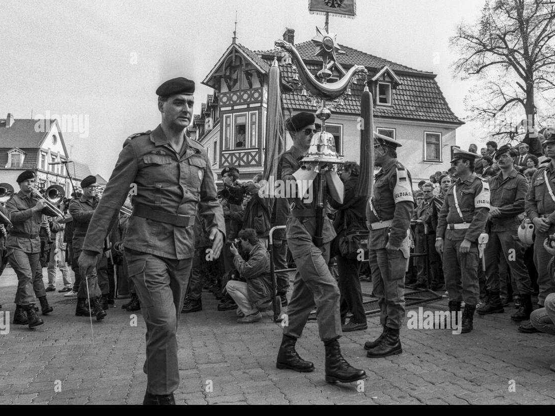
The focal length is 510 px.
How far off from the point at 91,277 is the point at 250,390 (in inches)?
194

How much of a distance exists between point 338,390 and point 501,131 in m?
19.5

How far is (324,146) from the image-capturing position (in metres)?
4.48

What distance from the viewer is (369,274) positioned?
41.4 feet

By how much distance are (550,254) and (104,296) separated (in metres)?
7.25

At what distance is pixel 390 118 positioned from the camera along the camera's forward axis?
32.6m

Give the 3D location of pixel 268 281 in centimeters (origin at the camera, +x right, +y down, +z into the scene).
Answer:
(-13, 109, 756)

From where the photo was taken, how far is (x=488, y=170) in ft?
31.6

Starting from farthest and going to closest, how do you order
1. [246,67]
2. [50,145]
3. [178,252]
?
[50,145], [246,67], [178,252]

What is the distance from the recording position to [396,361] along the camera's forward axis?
16.3 ft

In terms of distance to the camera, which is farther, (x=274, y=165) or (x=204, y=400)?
(x=274, y=165)

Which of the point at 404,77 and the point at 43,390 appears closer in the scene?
the point at 43,390

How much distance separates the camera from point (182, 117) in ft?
12.0

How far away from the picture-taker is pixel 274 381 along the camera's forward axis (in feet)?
14.3

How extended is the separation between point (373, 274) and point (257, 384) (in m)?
2.32

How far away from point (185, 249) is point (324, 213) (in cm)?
149

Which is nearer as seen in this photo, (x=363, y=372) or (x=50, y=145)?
(x=363, y=372)

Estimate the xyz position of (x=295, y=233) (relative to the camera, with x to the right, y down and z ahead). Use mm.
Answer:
(162, 226, 4508)

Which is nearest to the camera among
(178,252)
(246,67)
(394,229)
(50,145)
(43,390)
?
(178,252)

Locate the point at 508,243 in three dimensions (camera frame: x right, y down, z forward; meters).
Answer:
(3.24, 0.50, 7.16)

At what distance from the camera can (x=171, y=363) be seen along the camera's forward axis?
11.0 ft

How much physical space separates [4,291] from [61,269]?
50.5 inches

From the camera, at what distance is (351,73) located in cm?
592
